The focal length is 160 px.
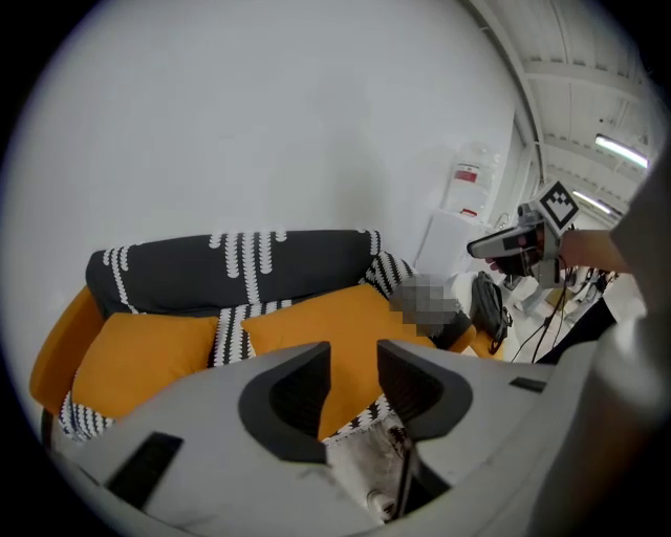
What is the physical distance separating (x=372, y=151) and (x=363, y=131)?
9.6 centimetres

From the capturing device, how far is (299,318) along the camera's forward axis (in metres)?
0.417

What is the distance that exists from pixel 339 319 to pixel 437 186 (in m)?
0.980

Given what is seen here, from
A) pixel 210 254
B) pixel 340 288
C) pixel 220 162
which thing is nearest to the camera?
pixel 220 162

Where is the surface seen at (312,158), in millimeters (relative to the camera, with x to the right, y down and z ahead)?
(-116, -407, 536)

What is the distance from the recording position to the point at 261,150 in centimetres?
44.6

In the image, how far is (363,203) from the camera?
0.727 m

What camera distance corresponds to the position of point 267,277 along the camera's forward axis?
60.9 centimetres

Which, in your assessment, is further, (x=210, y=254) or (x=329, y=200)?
(x=329, y=200)

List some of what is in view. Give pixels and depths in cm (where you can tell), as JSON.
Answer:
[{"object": "large cushion", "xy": [325, 326], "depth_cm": 41.4}, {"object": "small cushion", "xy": [135, 351]}]

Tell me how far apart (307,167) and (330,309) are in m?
0.529

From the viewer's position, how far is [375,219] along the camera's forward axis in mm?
802

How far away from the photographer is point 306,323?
0.409 meters

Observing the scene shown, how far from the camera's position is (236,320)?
524 mm

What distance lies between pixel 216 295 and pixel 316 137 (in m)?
0.723

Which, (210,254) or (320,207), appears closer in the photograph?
(210,254)

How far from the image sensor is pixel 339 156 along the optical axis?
56.7 centimetres

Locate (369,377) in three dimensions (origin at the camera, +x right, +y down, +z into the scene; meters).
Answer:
(0.064, 0.271, 0.331)
